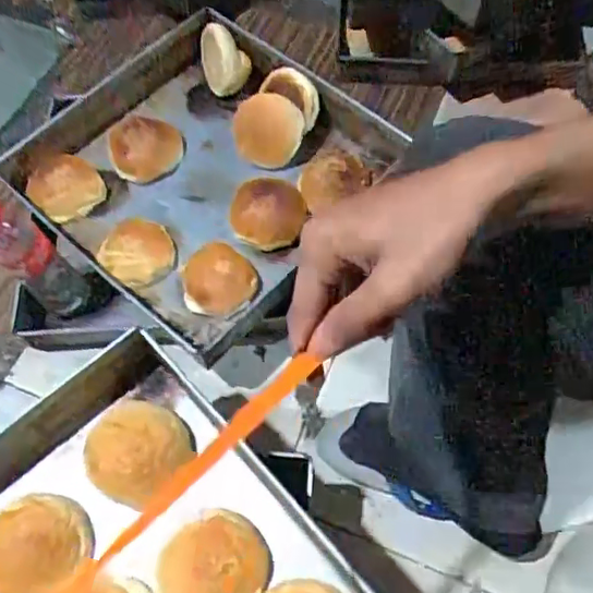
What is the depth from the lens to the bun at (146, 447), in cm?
62.7
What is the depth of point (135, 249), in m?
0.826
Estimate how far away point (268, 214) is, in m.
0.846
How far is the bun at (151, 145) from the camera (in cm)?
91.3
